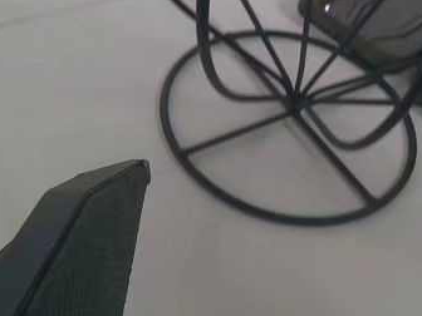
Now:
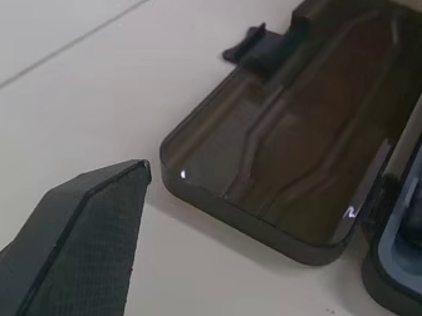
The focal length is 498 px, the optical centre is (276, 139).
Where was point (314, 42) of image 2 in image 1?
out of view
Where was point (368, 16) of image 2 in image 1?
out of view
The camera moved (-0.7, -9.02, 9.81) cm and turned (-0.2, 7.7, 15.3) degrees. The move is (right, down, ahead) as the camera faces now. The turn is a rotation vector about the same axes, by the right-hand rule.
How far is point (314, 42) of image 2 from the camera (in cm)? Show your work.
In image 1: out of view, so can't triangulate
Depth by eye ≈ 27.3 cm
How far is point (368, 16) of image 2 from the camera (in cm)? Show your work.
In image 1: out of view, so can't triangulate
Depth by eye ≈ 29.8 cm
